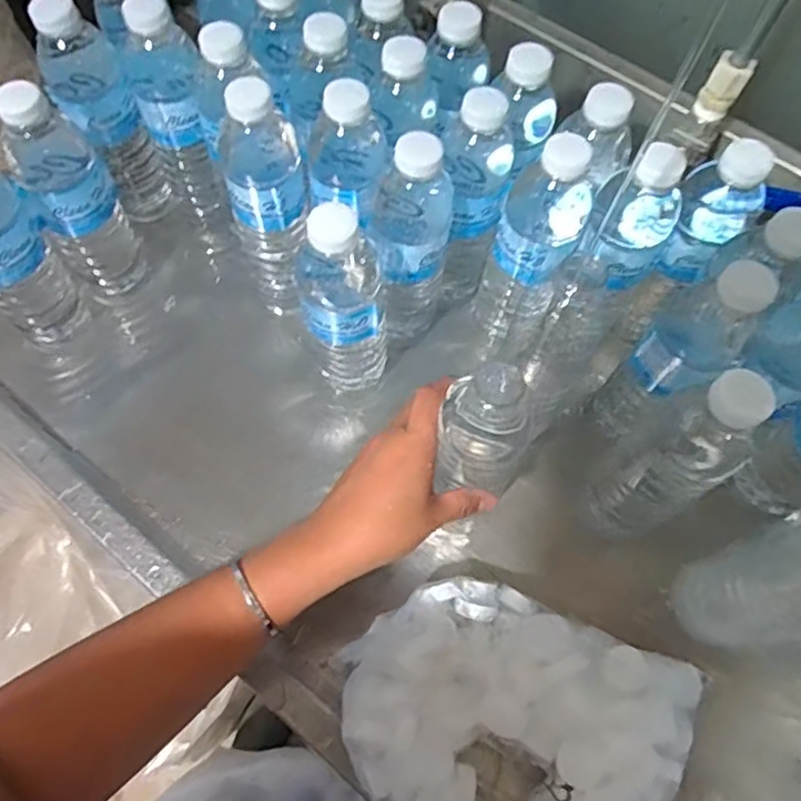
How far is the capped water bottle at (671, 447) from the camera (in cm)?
43.1
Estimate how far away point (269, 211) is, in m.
0.488
